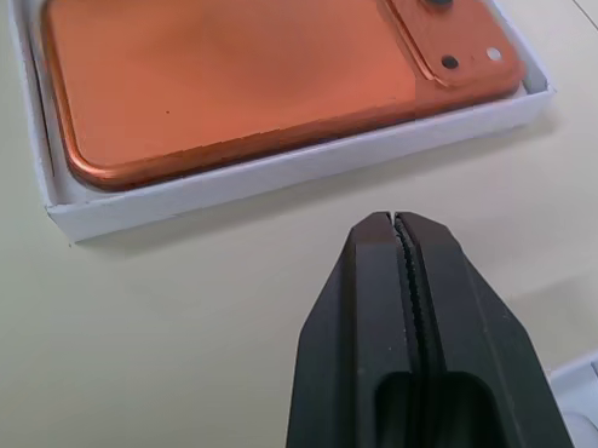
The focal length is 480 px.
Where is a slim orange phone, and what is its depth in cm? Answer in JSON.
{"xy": [165, 99], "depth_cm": 15.3}
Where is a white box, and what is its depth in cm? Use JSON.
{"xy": [86, 213], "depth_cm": 13.7}
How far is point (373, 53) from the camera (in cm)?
18.1
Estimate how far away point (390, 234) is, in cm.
8.4
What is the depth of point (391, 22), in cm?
19.1
